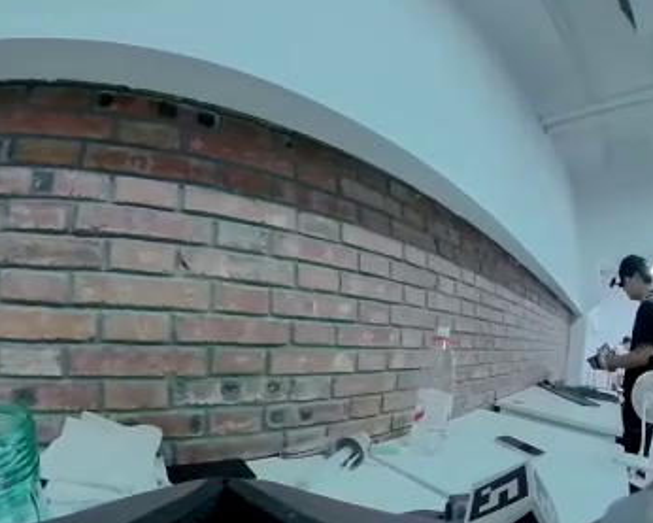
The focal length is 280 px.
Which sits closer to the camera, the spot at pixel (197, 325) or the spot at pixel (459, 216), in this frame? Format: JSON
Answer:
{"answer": "spot at pixel (197, 325)"}
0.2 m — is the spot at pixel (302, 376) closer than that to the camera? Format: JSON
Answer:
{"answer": false}
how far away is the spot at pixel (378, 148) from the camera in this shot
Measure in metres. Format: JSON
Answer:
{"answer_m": 0.634}
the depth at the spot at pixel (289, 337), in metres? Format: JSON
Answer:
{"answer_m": 0.544}
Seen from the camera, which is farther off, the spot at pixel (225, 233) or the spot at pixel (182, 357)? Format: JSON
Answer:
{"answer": "spot at pixel (225, 233)"}
